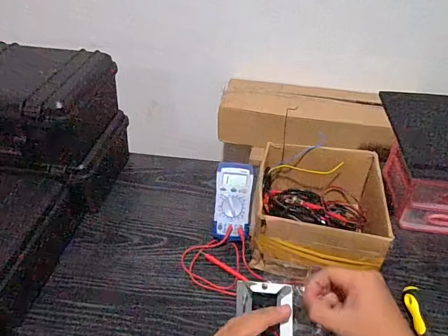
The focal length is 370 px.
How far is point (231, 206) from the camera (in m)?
0.667
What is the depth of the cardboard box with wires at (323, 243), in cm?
65.1
